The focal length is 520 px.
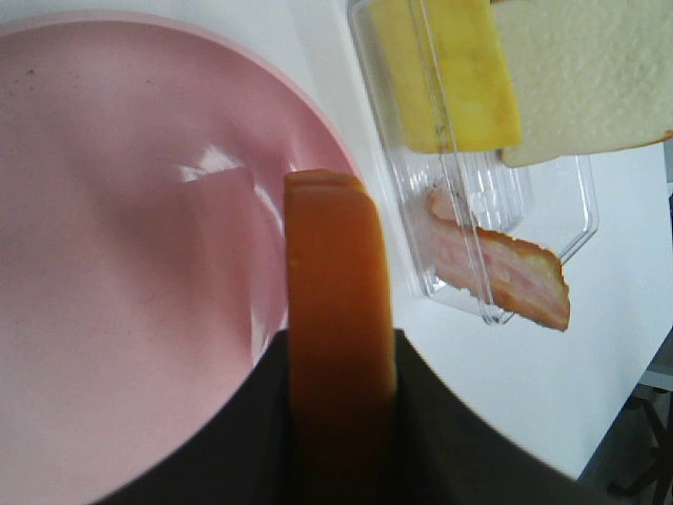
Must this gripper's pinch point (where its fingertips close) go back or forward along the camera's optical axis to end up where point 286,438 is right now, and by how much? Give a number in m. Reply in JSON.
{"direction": "back", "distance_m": 0.034}

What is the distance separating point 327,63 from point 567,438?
38.4cm

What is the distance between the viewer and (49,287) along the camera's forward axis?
7.18 inches

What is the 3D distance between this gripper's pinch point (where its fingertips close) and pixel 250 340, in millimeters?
121

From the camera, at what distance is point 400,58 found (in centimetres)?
25.8

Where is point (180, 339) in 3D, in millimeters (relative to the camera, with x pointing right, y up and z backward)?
(-63, -45, -214)

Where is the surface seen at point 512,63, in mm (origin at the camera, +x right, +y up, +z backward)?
(111, 103, -325)

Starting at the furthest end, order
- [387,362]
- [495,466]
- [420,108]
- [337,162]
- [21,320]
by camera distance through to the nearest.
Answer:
[420,108], [337,162], [21,320], [387,362], [495,466]

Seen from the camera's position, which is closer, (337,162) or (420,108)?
(337,162)

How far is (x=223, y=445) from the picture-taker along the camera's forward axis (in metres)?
0.073

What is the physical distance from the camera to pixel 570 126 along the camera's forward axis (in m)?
0.318

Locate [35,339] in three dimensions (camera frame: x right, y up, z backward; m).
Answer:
(-0.103, -0.038, -0.180)

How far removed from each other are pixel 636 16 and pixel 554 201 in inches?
5.60

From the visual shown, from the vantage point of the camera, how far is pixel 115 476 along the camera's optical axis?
0.198 metres

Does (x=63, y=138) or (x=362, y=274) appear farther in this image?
(x=63, y=138)

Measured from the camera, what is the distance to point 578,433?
0.466m

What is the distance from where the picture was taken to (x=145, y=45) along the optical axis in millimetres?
184

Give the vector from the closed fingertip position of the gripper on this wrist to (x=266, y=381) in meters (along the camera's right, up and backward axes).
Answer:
(-0.012, 0.005, 0.028)

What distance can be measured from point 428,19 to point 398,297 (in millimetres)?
153

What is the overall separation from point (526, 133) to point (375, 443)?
11.66 inches

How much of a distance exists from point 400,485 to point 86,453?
0.150 meters

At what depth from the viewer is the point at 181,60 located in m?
0.194

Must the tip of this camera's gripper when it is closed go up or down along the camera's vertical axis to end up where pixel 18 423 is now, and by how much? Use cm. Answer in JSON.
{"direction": "down", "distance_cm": 3.4}

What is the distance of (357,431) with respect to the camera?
0.085 m

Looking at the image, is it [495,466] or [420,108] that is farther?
[420,108]

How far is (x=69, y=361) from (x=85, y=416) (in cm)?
2.2

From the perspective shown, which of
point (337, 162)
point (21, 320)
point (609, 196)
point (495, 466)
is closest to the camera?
point (495, 466)
